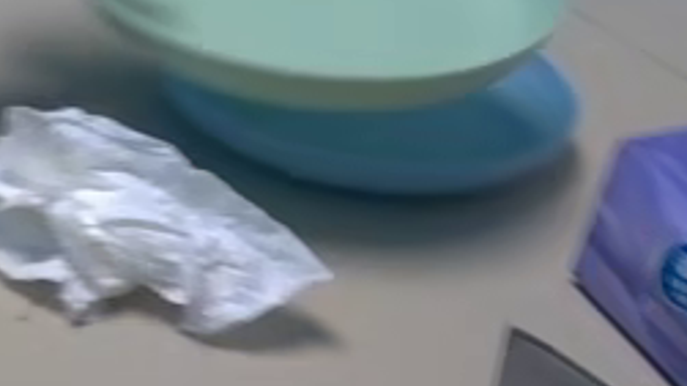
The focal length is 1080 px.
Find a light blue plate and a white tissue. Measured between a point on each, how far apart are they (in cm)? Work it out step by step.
Light blue plate: at (351, 138), depth ≈ 43.2 cm
White tissue: at (78, 203), depth ≈ 33.9 cm
Offset in the image plane ≈ 10.7 cm
Depth offset = 43.2 - 33.9 = 9.3 cm
Straight-line distance = √(offset in the image plane² + depth offset²) = √(10.7² + 9.3²) = 14.2 cm
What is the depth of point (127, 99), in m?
0.47
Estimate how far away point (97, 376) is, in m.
0.32
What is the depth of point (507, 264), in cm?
40.0
